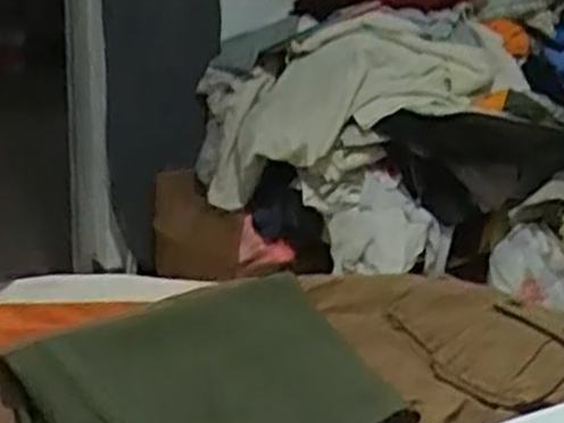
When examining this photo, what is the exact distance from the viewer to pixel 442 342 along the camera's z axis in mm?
799

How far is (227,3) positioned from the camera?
6.632 ft

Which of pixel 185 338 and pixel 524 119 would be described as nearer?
pixel 185 338

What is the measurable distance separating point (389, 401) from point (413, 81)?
1104 mm

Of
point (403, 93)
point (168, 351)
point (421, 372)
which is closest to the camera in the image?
point (168, 351)

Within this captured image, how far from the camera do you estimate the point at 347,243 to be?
5.720 ft

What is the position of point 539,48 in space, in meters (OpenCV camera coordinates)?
(0.574, -0.364, 1.903)

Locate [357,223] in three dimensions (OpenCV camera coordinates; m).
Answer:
(0.154, 0.024, 1.750)

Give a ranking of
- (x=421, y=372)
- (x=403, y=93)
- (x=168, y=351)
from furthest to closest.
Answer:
1. (x=403, y=93)
2. (x=421, y=372)
3. (x=168, y=351)

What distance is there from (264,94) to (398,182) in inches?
15.68

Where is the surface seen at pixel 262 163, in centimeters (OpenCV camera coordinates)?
(-4.1, -10.1, 181.6)

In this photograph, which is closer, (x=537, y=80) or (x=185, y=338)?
(x=185, y=338)

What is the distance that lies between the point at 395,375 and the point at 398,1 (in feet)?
3.718

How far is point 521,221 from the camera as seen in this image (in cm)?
171.0

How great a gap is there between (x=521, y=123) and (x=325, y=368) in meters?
1.140

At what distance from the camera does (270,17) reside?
2.109 metres

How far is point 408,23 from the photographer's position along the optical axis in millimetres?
1712

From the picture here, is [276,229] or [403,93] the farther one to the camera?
[276,229]

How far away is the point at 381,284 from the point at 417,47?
3.080 feet

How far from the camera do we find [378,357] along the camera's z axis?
0.767m

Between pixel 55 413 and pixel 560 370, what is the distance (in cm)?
42.1

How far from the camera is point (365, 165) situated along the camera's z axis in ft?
5.615

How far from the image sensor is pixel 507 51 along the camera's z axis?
1.764 m
